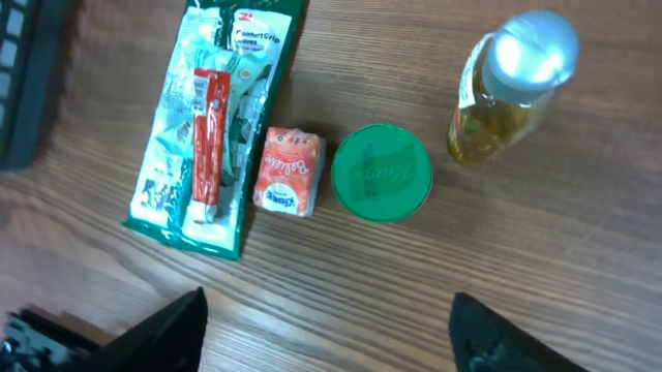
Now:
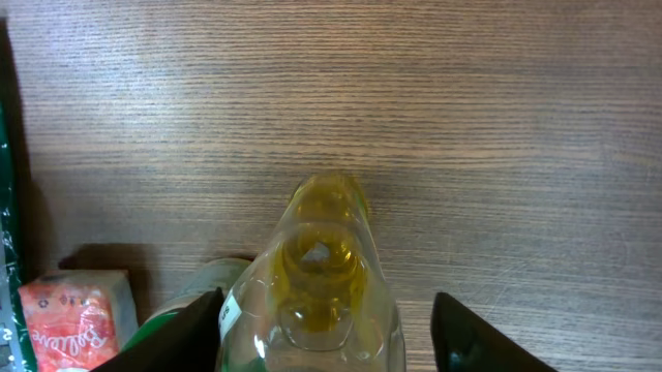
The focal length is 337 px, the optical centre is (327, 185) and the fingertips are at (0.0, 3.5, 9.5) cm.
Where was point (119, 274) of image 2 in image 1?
[323, 139]
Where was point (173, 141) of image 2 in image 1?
[385, 64]
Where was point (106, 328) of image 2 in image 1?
[311, 162]
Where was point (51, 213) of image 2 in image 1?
[292, 96]
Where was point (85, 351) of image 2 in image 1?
[293, 174]
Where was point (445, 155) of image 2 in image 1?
[576, 100]
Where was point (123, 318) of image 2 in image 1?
[318, 165]
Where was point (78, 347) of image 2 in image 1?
[290, 170]
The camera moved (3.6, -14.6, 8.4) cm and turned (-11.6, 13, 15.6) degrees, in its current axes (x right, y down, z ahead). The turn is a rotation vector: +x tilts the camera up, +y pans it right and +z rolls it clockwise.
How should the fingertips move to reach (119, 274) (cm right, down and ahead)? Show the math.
Same point in image 1: (323, 139)
Lens distortion: small
Corrected for the turn = (323, 139) rotated by (11.6, -13, -15.6) degrees = (220, 78)
Shift in y = 78 - 274 = -196 px
Pixels from centre = 78 - 185 = -107 px
Depth = (focal length · move down - pixels from centre · move ahead) / shift = (337 · (-14.6) - (-107) · 8.4) / (-196) = (-4920.2 - (-898.8)) / (-196) = -4021.4 / (-196) = 20.5 cm
Right of the camera ≈ -12.8 cm
Down from the camera ≈ 5.5 cm
From the fingertips = (right, down, depth) - fingertips = (-12.8, 5.5, 20.5) - (0.0, 3.5, 9.5) = (-12.8, 2.0, 11.0) cm
Between the fingers? no
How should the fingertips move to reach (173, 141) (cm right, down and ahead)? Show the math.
Same point in image 1: (385, 64)
Lens distortion: small
Corrected for the turn = (385, 64) rotated by (11.6, -13, -15.6) degrees = (263, -21)
Shift in y = -21 - 141 = -162 px
Pixels from centre = -21 - 185 = -206 px
Depth = (focal length · move down - pixels from centre · move ahead) / shift = (337 · (-14.6) - (-206) · 8.4) / (-162) = (-4920.2 - (-1730.4)) / (-162) = -3189.8 / (-162) = 19.7 cm
Right of the camera = (x - centre x) · depth / focal length = (173 - 327) · 19.7 / 337 = -9.0 cm
Down from the camera = (y - centre y) · depth / focal length = (141 - 185) · 19.7 / 337 = -2.6 cm
From the fingertips = (right, down, depth) - fingertips = (-9.0, -2.6, 19.7) - (0.0, 3.5, 9.5) = (-9.0, -6.1, 10.2) cm
Between the fingers? no
